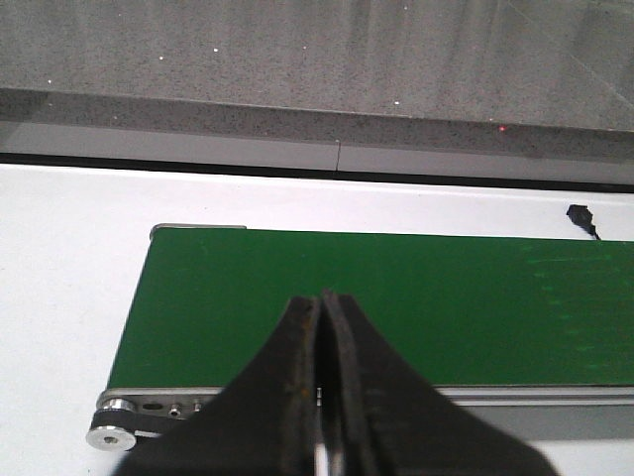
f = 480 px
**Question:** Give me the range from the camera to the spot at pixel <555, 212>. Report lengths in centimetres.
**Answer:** approximately 59.7 cm

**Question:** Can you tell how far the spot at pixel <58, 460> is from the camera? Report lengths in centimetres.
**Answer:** approximately 32.6 cm

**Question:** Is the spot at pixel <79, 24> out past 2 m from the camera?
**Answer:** no

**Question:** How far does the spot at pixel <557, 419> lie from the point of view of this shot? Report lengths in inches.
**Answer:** approximately 15.0 in

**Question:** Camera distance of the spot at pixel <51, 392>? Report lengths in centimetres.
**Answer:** approximately 36.2 cm

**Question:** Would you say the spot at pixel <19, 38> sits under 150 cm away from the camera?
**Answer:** yes

